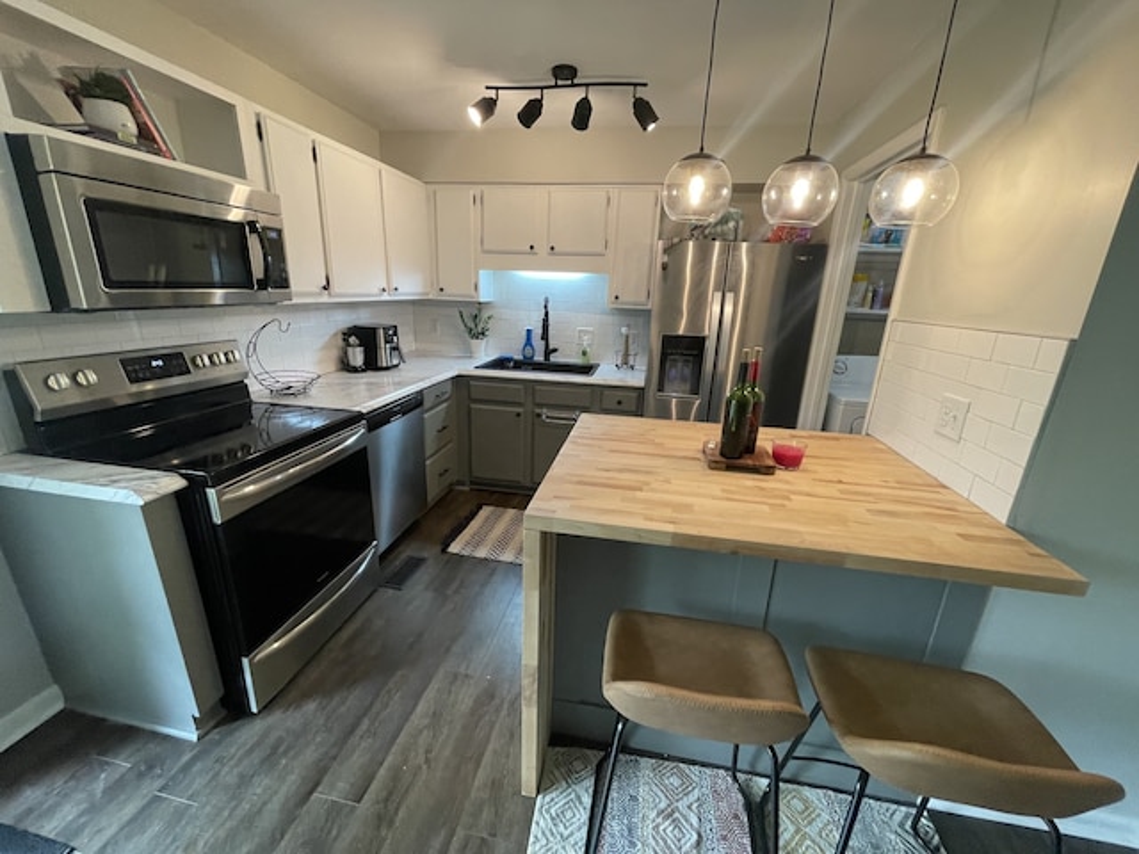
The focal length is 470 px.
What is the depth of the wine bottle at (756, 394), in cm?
146.8
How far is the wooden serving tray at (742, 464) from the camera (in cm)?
145.6
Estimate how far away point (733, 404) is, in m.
1.46
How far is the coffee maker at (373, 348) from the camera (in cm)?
298.2
